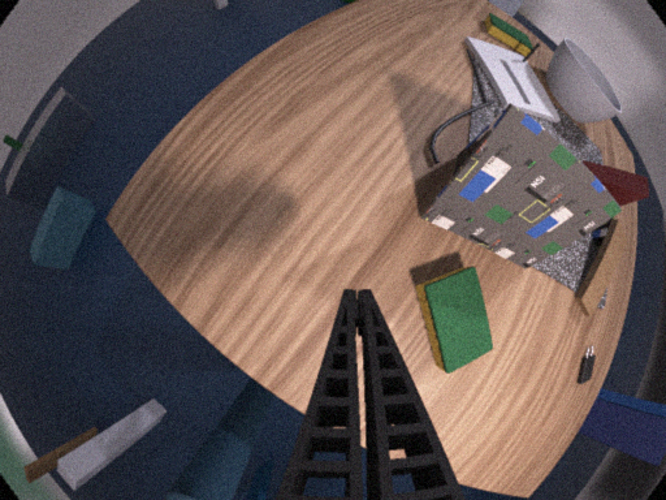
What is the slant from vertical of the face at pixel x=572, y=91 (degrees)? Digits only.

15

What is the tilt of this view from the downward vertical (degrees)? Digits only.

8

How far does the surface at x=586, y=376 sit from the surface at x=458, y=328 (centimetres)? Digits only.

33.9

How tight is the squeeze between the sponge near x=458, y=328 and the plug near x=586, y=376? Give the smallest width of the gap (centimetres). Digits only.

26.4

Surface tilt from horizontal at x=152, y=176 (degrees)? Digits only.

0

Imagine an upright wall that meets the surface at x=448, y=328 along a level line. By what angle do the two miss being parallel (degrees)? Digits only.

90

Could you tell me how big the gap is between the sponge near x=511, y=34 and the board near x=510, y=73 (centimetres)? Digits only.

4.2

